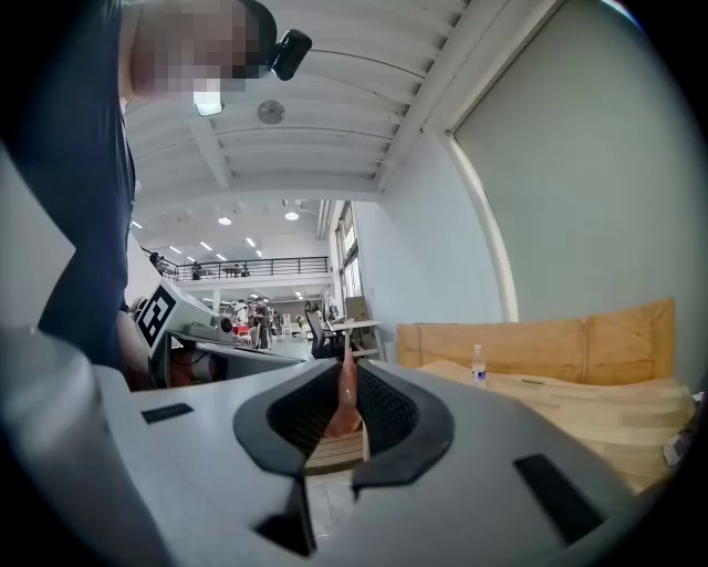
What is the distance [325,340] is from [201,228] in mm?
6740

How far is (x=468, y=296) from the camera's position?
1.01 m

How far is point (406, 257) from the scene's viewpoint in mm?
1786

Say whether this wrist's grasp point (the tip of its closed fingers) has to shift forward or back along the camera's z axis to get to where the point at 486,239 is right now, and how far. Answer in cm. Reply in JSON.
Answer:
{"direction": "forward", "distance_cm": 75.7}

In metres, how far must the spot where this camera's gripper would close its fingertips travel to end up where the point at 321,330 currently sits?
2.45

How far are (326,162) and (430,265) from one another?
174.3 centimetres

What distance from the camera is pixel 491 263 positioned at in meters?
0.83

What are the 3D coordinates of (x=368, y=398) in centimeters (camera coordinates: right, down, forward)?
(1.0, 7.0, 8.7)

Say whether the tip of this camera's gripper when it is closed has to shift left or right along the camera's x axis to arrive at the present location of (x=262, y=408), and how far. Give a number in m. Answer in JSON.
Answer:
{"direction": "left", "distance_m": 0.028}

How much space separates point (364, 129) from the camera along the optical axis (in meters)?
1.44

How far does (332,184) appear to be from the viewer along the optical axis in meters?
2.03

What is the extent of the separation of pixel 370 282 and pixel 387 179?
167.3 cm

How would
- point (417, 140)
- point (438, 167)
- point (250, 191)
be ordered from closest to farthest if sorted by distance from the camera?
point (438, 167) < point (417, 140) < point (250, 191)

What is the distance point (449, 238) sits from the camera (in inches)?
45.73

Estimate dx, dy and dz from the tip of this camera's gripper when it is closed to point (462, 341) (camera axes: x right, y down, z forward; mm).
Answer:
(780, 382, 899)

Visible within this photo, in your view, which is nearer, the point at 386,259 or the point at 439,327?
the point at 439,327

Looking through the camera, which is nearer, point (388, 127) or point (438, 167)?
point (438, 167)

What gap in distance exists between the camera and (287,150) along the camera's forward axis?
1.53m

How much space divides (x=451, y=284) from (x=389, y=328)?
1.26 m

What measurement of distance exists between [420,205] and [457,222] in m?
0.50

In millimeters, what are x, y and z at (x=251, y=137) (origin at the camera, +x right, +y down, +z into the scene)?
(-1038, -1460, 1256)

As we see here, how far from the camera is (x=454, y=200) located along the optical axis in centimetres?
107.6

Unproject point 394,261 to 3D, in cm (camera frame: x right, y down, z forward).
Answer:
(52.8, -22.0, 205.7)

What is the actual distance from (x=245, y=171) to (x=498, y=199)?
2.59 meters

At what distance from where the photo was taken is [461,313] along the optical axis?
1.07 meters

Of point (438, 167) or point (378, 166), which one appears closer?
point (438, 167)

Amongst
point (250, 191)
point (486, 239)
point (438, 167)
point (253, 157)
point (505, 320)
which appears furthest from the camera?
point (250, 191)
